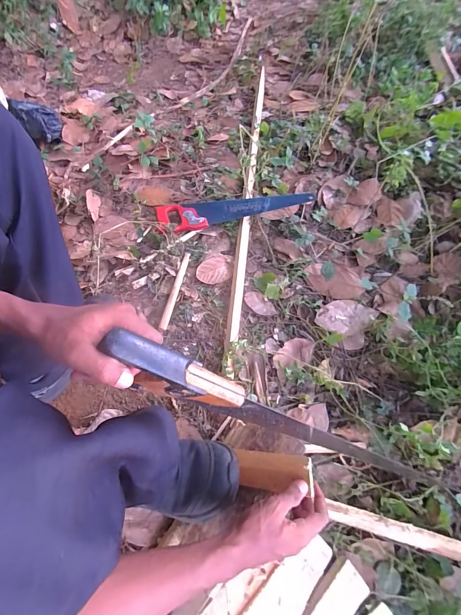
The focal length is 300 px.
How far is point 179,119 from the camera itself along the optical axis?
1.024m

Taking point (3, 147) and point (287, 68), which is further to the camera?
point (287, 68)

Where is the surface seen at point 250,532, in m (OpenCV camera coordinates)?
(0.017, 0.255, 0.378)

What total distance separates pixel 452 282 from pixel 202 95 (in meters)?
0.987

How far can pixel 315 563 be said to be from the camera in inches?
21.10

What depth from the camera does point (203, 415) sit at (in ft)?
2.015

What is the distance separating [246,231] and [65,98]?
86.7 centimetres

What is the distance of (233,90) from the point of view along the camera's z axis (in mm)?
1059

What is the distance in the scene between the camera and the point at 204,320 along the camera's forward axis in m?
0.685

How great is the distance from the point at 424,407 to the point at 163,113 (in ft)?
3.698

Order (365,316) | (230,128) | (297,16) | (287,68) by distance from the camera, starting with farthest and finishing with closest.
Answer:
1. (297,16)
2. (287,68)
3. (230,128)
4. (365,316)

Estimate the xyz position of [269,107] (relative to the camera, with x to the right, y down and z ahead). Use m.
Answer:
(0.124, -0.714, 1.055)

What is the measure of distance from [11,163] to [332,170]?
2.705 feet

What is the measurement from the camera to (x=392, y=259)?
78.7 centimetres

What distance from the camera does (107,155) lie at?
89.9 cm

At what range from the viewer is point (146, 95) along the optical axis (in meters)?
1.049

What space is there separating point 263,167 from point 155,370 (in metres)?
0.712

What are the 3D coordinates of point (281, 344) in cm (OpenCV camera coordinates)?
(9.8, 7.2, 67.9)

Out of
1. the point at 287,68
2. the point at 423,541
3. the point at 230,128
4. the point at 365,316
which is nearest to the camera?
the point at 423,541

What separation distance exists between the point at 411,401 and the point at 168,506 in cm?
48.4

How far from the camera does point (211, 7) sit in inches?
48.80

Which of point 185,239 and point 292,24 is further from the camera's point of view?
point 292,24

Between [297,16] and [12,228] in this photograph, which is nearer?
[12,228]
